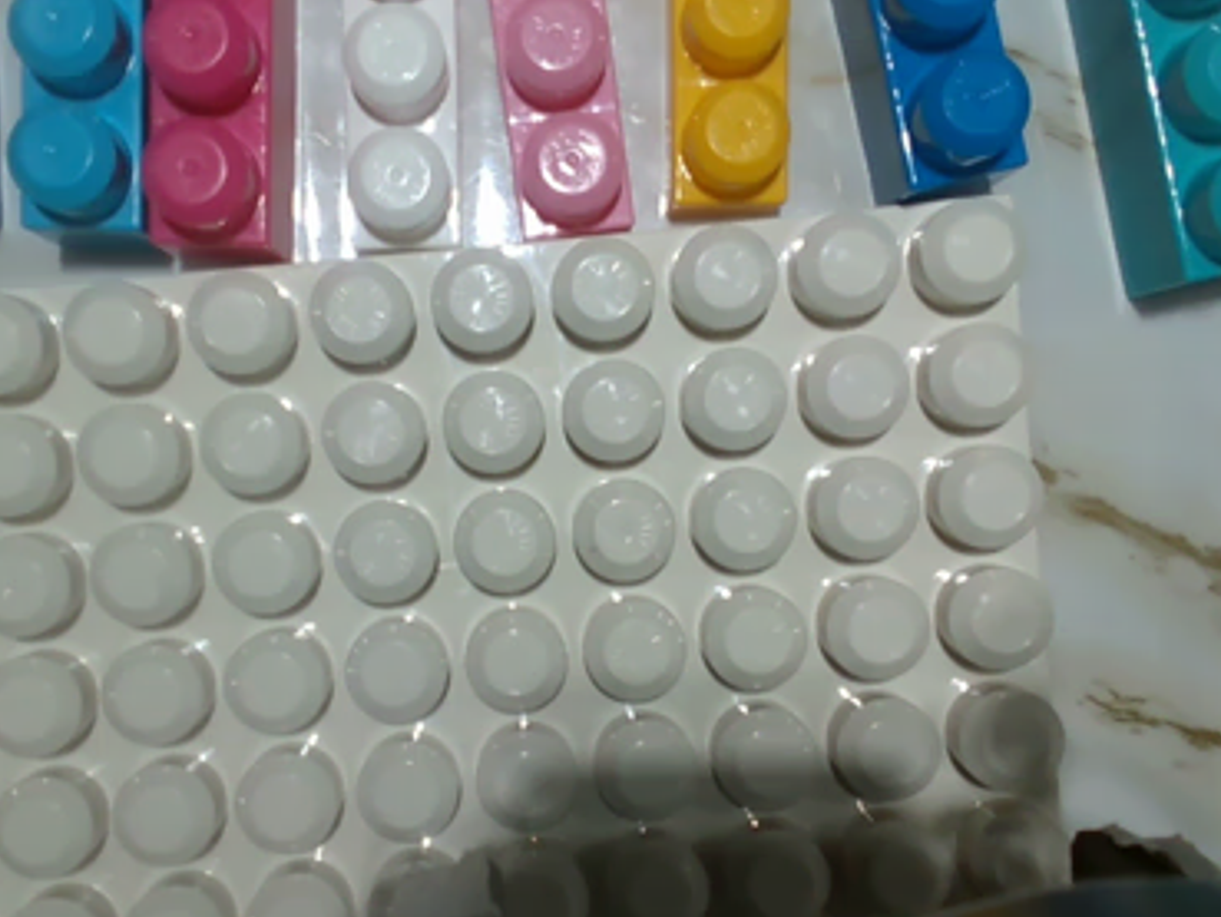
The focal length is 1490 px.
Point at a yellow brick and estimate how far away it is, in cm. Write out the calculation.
Location: (732, 11)
Edge pixels: (673, 66), (785, 66)
Apparent size = 785 - 673 = 112 px
Real size ≈ 3.0 cm
Depth = focal length * real size / apparent size = 1490 * 3.0 / 112 = 39.9 cm
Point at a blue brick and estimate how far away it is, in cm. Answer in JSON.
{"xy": [1189, 71], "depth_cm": 37.2}
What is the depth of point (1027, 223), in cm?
42.3
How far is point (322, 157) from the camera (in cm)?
41.9
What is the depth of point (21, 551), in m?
0.390
